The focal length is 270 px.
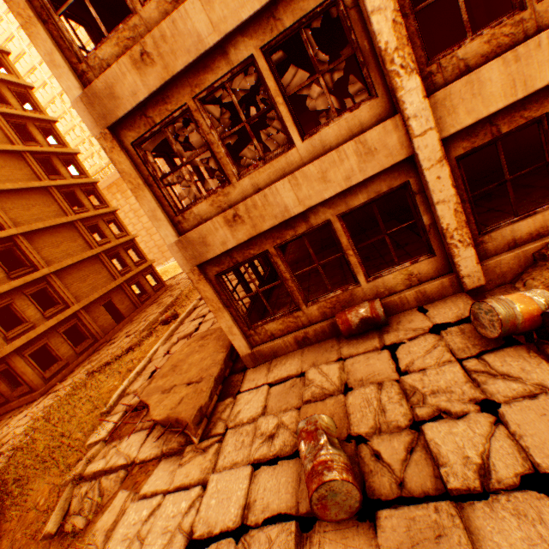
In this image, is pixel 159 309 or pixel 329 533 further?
pixel 159 309

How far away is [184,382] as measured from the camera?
21.6 ft

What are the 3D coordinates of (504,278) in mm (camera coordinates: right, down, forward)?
(4323, 72, 5152)

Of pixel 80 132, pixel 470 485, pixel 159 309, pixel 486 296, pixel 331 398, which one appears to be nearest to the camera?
pixel 470 485

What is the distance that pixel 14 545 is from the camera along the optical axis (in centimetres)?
625

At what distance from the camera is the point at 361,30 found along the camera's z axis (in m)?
4.18

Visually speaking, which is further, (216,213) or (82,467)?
(82,467)

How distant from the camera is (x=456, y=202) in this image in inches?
186

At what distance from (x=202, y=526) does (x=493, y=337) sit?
186 inches

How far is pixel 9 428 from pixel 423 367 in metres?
19.1

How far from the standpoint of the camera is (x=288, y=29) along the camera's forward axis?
170 inches

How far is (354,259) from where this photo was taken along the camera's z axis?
18.1ft

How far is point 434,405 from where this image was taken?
3605mm

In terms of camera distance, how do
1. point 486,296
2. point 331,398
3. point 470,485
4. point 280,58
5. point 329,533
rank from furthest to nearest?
1. point 280,58
2. point 486,296
3. point 331,398
4. point 329,533
5. point 470,485

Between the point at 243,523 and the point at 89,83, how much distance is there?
7.38 metres

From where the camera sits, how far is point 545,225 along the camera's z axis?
4.84 meters

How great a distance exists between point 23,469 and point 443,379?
11.5m

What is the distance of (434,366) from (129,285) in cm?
2642

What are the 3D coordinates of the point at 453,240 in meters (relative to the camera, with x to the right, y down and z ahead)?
(3.22, -0.61, 4.95)

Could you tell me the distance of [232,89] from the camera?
716cm

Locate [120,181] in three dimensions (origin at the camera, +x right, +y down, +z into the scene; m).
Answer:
(-28.98, -17.51, 51.66)

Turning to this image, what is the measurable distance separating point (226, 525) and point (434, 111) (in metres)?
6.67
